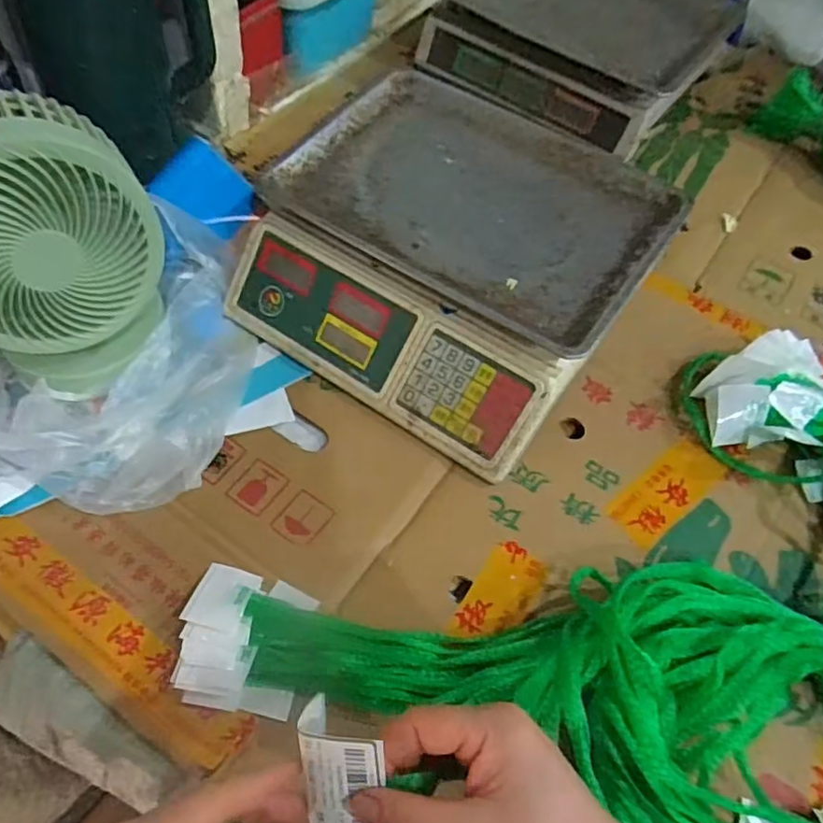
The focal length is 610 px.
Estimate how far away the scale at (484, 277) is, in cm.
59.6
